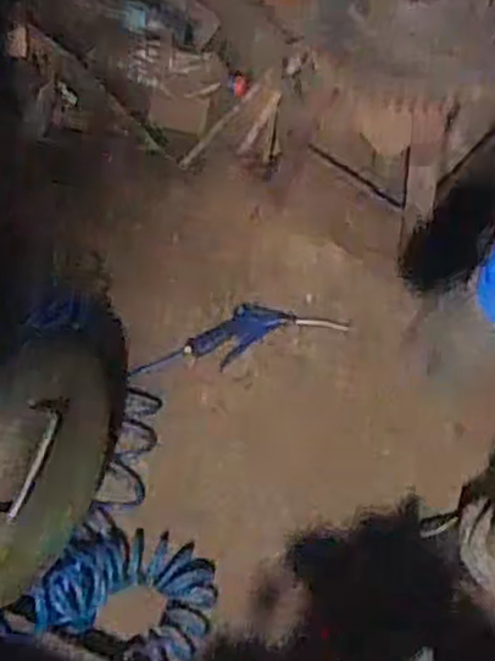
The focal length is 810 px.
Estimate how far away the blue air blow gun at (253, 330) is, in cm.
137.4
